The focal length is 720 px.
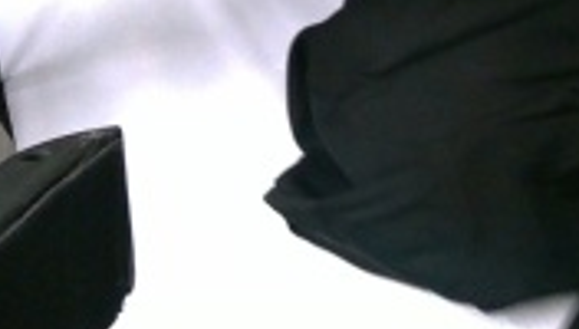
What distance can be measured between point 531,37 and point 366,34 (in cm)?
6.2

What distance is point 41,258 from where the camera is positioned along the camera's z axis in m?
0.07

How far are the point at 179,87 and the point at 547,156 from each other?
17.2 centimetres

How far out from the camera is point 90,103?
0.35 meters

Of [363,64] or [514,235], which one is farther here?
[363,64]

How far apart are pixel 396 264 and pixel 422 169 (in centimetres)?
3.3

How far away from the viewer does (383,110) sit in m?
0.25

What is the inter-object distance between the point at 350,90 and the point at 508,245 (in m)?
0.08

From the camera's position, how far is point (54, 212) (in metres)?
0.08

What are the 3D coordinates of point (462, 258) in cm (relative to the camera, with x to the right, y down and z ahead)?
(5.2, 2.8, 21.0)

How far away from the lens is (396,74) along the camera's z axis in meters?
0.25

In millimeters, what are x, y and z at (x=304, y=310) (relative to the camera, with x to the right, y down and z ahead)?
(6, 47, 236)

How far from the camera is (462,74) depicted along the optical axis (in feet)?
0.79

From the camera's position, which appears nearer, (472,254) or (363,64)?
(472,254)

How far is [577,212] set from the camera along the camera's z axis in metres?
0.20

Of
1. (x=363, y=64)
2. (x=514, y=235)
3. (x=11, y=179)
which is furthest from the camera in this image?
(x=363, y=64)

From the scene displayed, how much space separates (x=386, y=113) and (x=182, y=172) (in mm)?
91

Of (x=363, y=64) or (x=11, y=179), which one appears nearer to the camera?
(x=11, y=179)

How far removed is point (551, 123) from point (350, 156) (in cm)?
6.9

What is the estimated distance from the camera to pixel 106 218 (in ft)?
0.28

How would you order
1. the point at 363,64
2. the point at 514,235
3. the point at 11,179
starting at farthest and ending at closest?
the point at 363,64 > the point at 514,235 > the point at 11,179

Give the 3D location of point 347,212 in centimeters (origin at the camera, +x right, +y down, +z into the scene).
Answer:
(2.0, 1.6, 23.8)

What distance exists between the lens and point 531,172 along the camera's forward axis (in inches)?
8.27
